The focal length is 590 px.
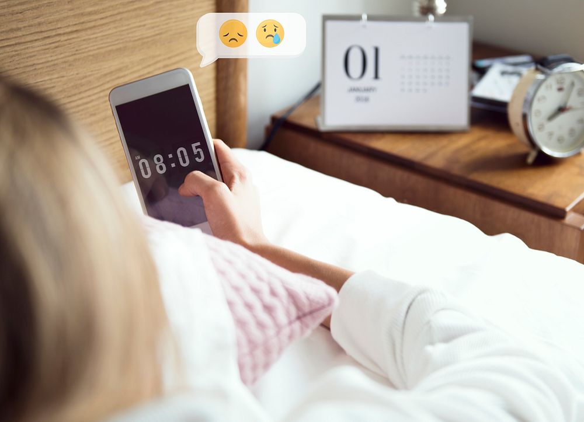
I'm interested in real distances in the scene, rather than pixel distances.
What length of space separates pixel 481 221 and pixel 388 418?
645 mm

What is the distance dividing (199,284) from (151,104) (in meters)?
0.34

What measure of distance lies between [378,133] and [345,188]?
23 cm

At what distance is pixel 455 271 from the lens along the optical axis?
0.65 meters

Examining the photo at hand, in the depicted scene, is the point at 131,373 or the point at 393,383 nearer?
the point at 131,373

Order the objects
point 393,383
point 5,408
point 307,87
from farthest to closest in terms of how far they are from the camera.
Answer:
point 307,87
point 393,383
point 5,408

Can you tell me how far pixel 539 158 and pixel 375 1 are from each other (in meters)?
0.60

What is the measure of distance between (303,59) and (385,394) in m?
0.99

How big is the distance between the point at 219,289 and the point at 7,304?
140 mm

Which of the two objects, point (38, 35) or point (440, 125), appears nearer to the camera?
point (38, 35)

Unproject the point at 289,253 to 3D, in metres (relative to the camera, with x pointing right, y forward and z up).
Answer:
(0.00, 0.57, -0.04)

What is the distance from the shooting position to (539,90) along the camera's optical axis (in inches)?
35.7

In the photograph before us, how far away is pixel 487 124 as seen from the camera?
42.2 inches

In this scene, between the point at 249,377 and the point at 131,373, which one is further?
the point at 249,377

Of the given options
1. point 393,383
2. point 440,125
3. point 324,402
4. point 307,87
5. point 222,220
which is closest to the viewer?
point 324,402

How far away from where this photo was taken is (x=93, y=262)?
0.25 m

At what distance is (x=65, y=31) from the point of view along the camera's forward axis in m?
0.69

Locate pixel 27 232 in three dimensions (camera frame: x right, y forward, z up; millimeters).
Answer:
(-107, 239, -9)

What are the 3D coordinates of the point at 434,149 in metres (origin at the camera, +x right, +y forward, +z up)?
(0.24, 0.98, 0.10)

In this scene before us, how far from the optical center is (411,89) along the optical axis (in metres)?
1.03

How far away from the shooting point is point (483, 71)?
1.23 meters

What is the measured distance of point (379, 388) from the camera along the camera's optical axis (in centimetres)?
33

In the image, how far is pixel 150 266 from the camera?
11.0 inches
